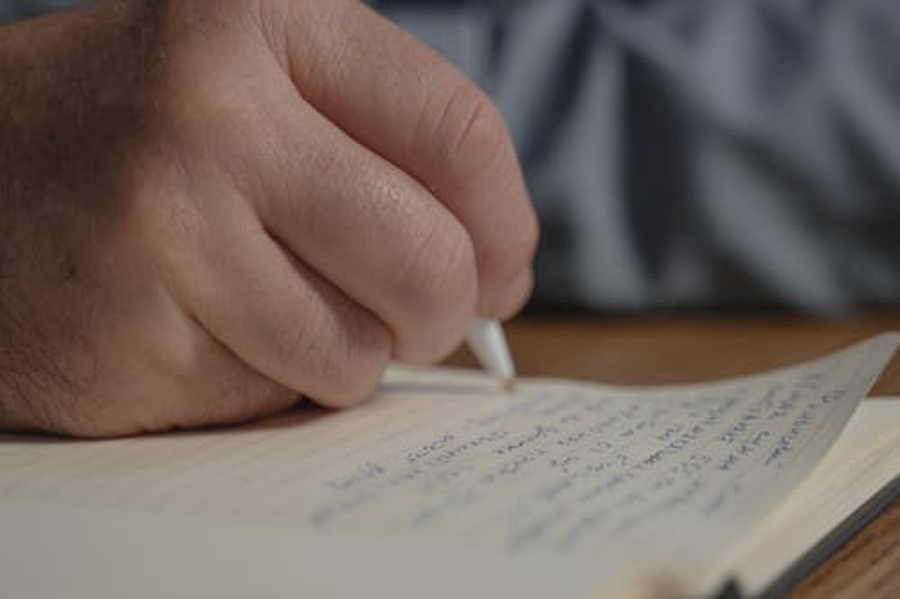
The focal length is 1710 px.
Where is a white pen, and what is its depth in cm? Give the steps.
Position in the image: (492, 349)
Edge pixels: (477, 319), (510, 389)
Apparent size = sqrt((510 - 477)^2 + (389 - 319)^2) = 77 px
Physical size: about 1.7 cm
Distance = focal length * physical size / apparent size = 1710 * 1.7 / 77 = 37.8 cm
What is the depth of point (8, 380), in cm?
33.2
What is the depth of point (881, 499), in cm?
28.5
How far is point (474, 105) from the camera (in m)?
0.334
